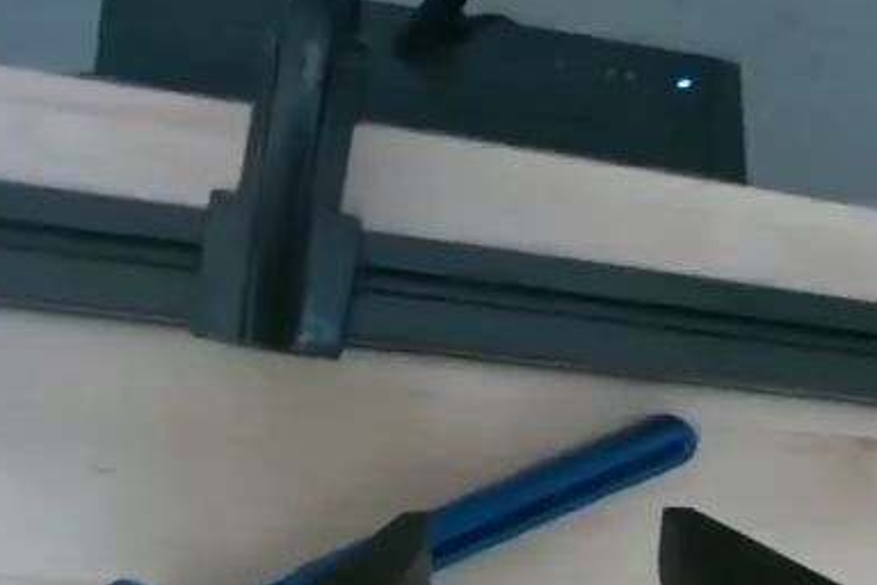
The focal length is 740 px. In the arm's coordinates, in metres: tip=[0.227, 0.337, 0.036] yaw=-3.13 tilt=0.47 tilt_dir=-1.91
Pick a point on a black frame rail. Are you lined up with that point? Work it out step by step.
Black frame rail: pixel (266, 270)
Where the gripper would land: (503, 516)
Gap right in the image: about -0.045 m
Gap up in the image: about 0.043 m
Image right, in the arm's axes = (cos(yaw), sin(yaw)) = (cos(-3.13), sin(-3.13)) = (-1.000, -0.012)
Image up, in the arm's axes = (-sin(yaw), cos(yaw)) = (0.012, -1.000)
Move = gap right * image right + gap up * image up = -0.045 * (-1.000, -0.012) + 0.043 * (0.012, -1.000) = (0.046, -0.042) m
New position = tip + move = (0.227, 0.337) + (0.046, -0.042) = (0.273, 0.295) m
Distance to move = sqrt(0.046^2 + (-0.042)^2) = 0.062 m
Lined up (within 0.02 m)? 0.062 >= 0.02, so no
